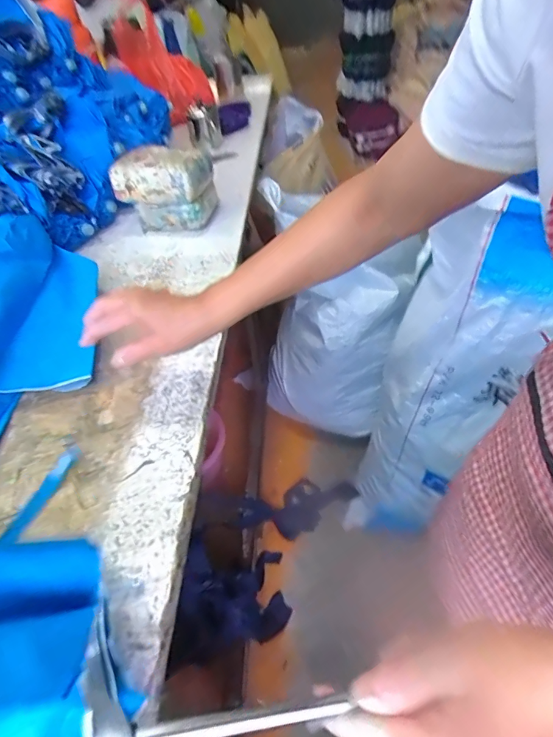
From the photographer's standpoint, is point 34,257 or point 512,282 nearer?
point 34,257

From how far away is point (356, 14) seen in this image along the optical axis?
207.8cm

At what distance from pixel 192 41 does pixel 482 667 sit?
287.2cm

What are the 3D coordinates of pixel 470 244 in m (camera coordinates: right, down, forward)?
(0.319, -0.204, 0.705)

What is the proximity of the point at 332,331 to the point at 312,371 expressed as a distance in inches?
5.29

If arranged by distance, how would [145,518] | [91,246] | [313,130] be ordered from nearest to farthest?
[145,518], [91,246], [313,130]

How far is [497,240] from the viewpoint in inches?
26.33

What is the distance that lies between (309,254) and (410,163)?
11.6cm

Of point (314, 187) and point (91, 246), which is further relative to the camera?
point (314, 187)

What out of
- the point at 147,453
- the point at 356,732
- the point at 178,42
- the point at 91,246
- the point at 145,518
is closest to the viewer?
the point at 356,732

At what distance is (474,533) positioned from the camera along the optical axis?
499 millimetres

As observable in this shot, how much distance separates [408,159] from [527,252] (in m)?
0.395

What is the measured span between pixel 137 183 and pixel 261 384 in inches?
30.01

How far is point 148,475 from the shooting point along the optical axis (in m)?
0.447

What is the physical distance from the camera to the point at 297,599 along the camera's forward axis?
3.439 feet

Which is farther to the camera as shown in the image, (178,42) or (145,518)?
(178,42)

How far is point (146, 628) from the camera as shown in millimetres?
348

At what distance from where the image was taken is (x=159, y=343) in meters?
0.419

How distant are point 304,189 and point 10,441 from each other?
121.5 centimetres

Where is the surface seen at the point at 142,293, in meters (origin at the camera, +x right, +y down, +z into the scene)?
(-0.135, -0.076, 0.431)

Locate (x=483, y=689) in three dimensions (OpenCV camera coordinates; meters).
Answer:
(0.094, 0.146, 0.195)

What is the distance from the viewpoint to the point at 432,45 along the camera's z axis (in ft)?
6.974

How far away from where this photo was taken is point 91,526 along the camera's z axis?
41.3 centimetres
